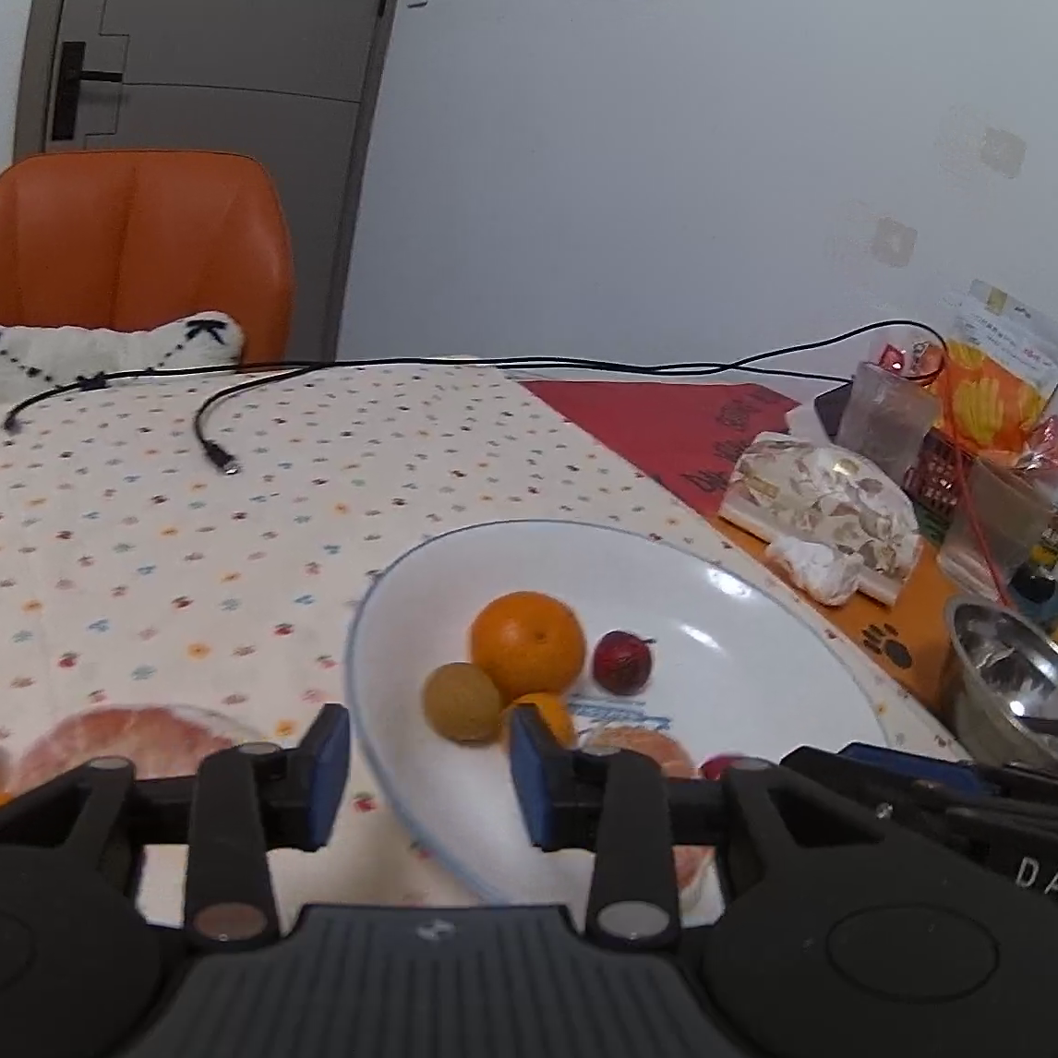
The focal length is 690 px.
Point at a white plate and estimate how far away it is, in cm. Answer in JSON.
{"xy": [750, 676], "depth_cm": 27.4}
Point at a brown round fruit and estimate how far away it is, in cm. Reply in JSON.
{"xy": [462, 701], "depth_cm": 22.1}
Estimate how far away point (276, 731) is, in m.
0.228
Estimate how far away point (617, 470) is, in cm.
46.1
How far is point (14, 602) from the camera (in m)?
0.250
